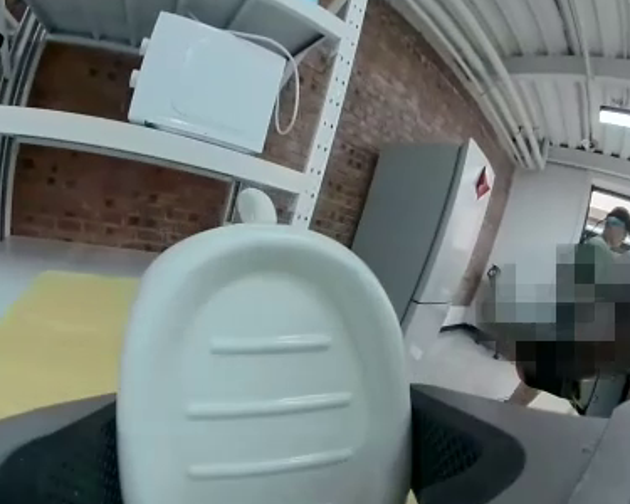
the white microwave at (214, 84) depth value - 17in
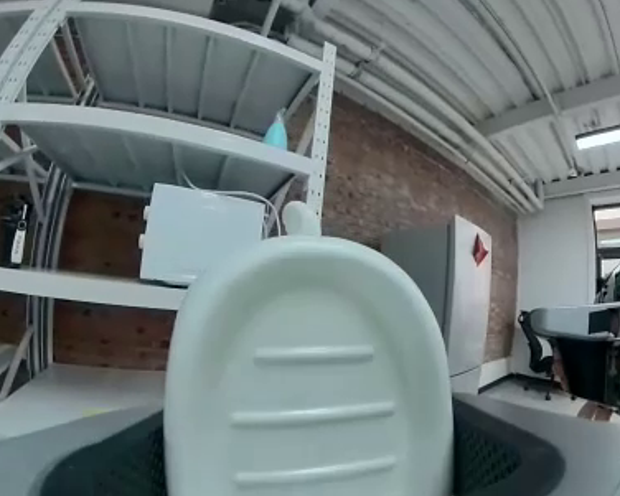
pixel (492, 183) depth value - 100in
